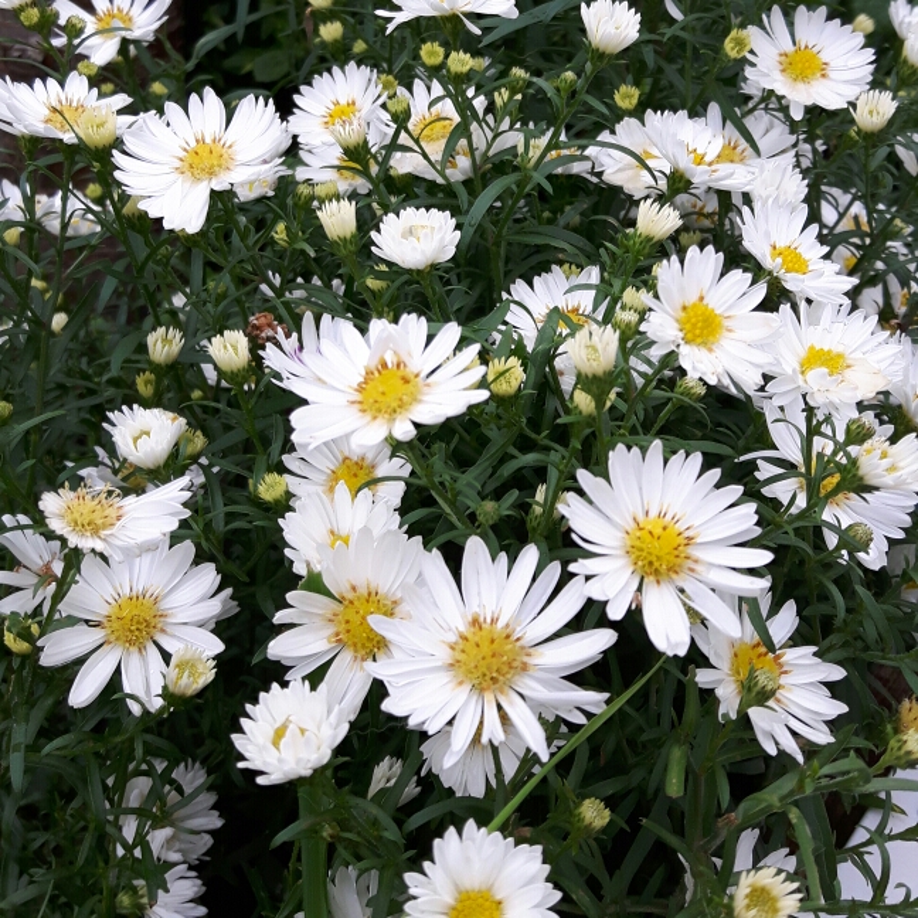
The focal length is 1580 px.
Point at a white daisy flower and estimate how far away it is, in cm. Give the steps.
Location: (489, 649)
Edges: (367, 666), (614, 632)
Apparent size = sqrt((614 - 367)**2 + (666 - 632)**2) = 249 px
Real size ~ 3.6 cm
Distance from the camera = focal length * real size / apparent size = 1580 * 3.6 / 249 = 22.8 cm
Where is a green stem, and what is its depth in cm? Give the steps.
Location: (571, 747)
Edges: (488, 828), (665, 658)
Apparent size = sqrt((665 - 488)**2 + (828 - 658)**2) = 245 px
Real size ~ 3.5 cm
Distance from the camera = focal length * real size / apparent size = 1580 * 3.5 / 245 = 22.6 cm
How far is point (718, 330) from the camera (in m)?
0.24
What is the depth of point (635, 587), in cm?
22.3
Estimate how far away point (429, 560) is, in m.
0.23
